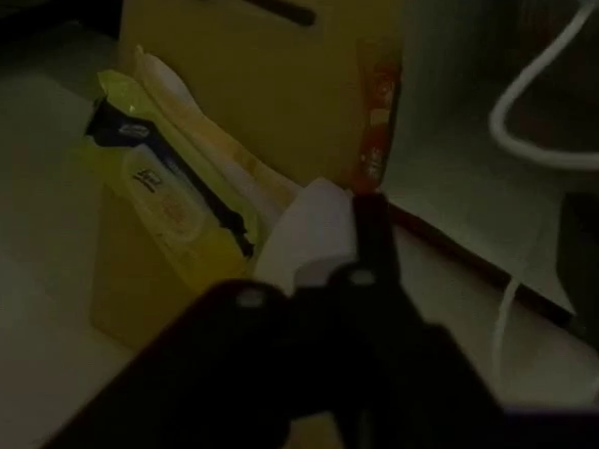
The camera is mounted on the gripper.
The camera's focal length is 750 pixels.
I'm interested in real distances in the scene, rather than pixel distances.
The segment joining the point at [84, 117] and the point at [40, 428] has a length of six hundred forty-four millimetres.
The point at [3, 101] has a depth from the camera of one thousand two hundred ninety millimetres.
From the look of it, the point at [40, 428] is eight hundred eight millimetres from the camera.
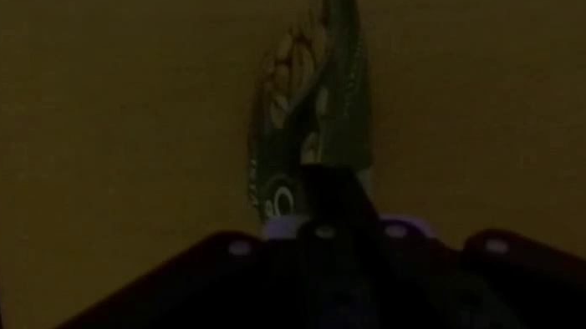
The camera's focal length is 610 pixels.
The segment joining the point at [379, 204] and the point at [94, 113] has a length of one hundred seventy-two millimetres.
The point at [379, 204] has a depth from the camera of three hundred fifty-one millimetres.
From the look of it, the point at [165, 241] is three hundred fifty-four millimetres from the camera.
